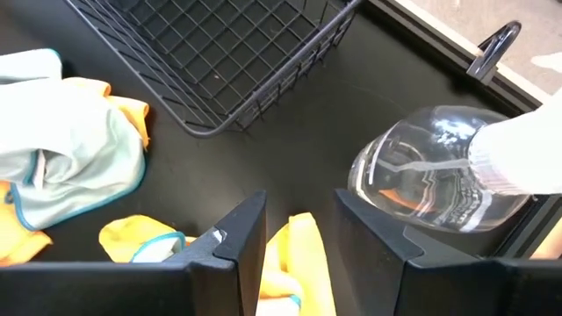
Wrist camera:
Input: How far are the gripper fingertips from the basket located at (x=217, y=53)? Roughly is fine. Don't use digits.
Output: Thirty centimetres.
